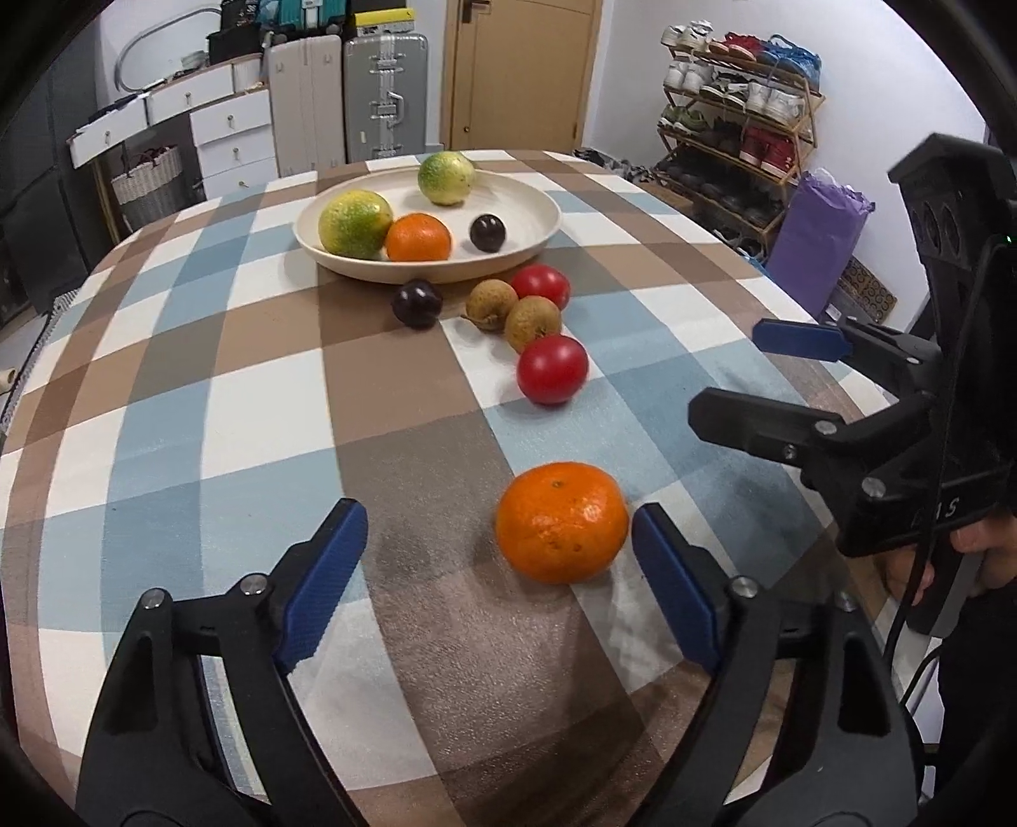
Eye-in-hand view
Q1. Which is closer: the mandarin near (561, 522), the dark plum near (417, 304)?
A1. The mandarin is the nearer one.

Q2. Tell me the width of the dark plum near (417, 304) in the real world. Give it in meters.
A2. 0.025m wide.

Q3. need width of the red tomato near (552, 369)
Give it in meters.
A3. It's about 0.029m across.

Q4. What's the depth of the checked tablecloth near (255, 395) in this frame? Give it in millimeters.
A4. Maybe 165mm.

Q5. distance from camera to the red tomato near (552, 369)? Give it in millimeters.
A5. That's 158mm.

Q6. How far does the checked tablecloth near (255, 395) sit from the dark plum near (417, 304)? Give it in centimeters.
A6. approx 9.4cm

